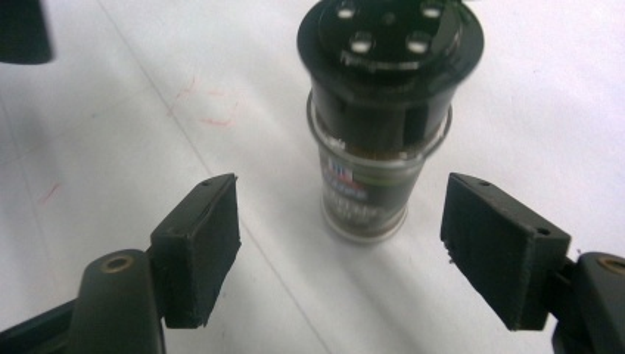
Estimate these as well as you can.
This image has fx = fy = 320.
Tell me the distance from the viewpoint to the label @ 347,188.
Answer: ~107 mm
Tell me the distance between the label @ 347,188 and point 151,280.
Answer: ~65 mm
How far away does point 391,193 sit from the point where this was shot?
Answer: ~106 mm
